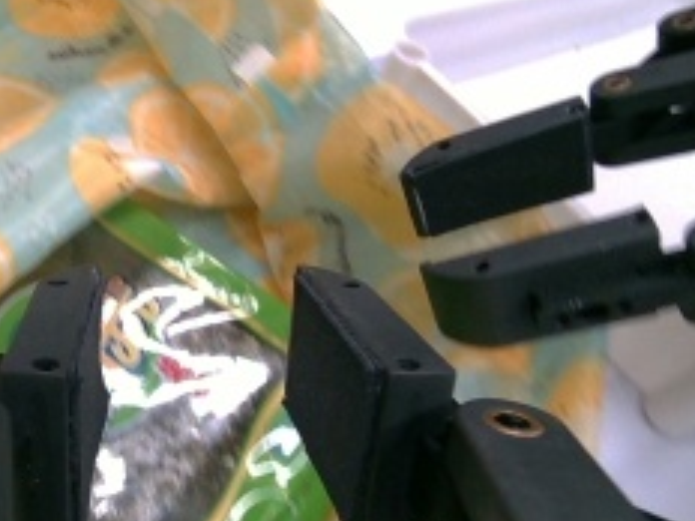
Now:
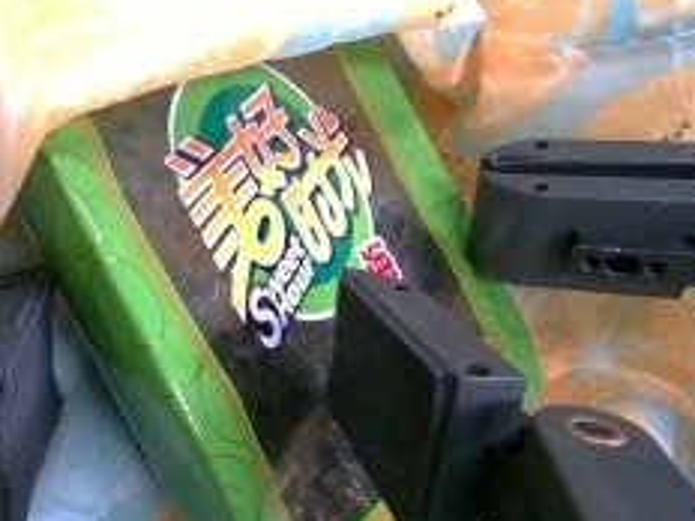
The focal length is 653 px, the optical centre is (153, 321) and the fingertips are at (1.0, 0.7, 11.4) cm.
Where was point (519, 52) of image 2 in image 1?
[246, 152]
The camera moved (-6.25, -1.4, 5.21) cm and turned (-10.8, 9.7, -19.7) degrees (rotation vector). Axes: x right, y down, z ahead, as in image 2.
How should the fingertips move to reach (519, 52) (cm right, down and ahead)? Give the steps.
Same point in image 1: (246, 152)
Lens distortion: small
Corrected for the turn = (246, 152) rotated by (10.8, -9.7, 19.7) degrees = (215, 44)
Shift in x = 215 - 519 = -304 px
Pixels from centre = 215 - 153 = 62 px
Depth = (focal length × move right - pixels from centre × move ahead) / shift = (653 × (-6.25) - 62 × 5.21) / (-304) = (-4081.25 - 323.02) / (-304) = -4404.27 / (-304) = 14.5 cm
Right of the camera = (x - centre x) × depth / focal length = (519 - 153) × 14.5 / 653 = 8.1 cm
Down from the camera = (y - centre y) × depth / focal length = (52 - 321) × 14.5 / 653 = -6.0 cm
Offset = (right, down, depth) - fingertips = (8.1, -6.0, 14.5) - (1.0, 0.7, 11.4) = (7.1, -6.7, 3.1) cm
Between the fingers? no
